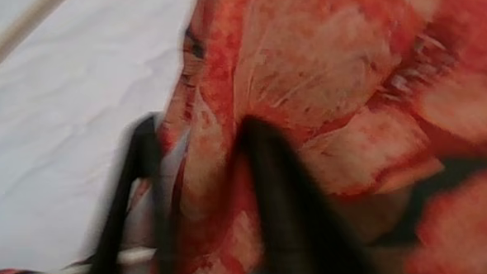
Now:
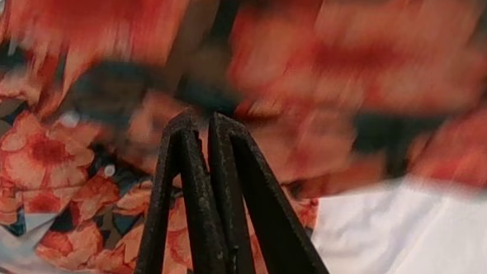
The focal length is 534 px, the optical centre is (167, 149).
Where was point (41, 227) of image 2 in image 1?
out of view
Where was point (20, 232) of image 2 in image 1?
out of view
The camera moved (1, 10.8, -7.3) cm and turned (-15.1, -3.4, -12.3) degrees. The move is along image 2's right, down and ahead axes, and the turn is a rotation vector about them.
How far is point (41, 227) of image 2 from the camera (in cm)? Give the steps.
In image 1: out of view, so can't triangulate
Depth by eye ~ 57.0 cm
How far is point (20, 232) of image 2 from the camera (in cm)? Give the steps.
In image 1: out of view, so can't triangulate
Depth by eye ~ 56.5 cm
